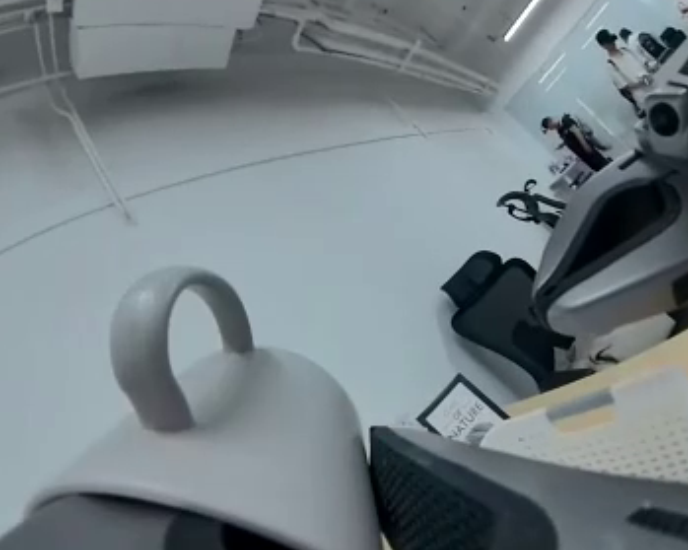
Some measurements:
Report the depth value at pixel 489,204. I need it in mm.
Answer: About 2336 mm.
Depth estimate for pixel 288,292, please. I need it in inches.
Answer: I'd estimate 41.1 in.
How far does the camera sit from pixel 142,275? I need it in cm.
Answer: Around 84.5 cm.
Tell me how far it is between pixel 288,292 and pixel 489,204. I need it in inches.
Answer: My estimate is 80.1 in.
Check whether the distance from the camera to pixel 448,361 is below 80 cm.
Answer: No.
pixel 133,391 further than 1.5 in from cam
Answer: Yes.
